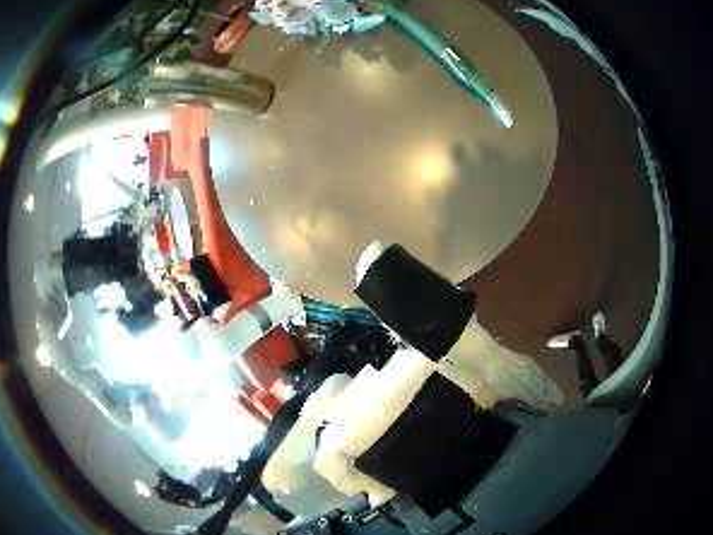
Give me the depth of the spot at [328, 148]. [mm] 289 mm
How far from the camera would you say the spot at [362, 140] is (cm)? 26.2 cm
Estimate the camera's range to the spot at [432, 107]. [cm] 19.7 cm
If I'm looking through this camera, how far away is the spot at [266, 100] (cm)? 27.3 cm
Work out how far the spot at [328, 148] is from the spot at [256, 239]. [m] 0.327 m
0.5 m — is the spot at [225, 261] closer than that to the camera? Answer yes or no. No
